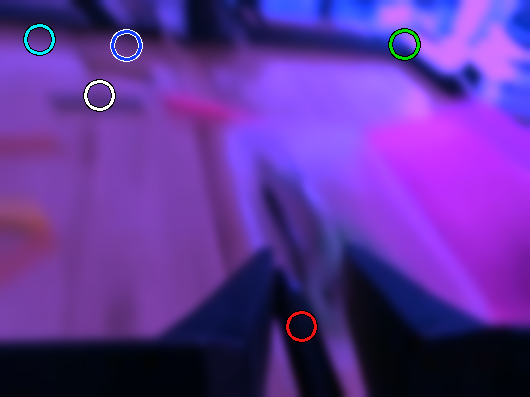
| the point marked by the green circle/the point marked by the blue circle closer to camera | The point marked by the blue circle |
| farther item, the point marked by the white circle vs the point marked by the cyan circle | The point marked by the cyan circle |
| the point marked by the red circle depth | 3.3 in |
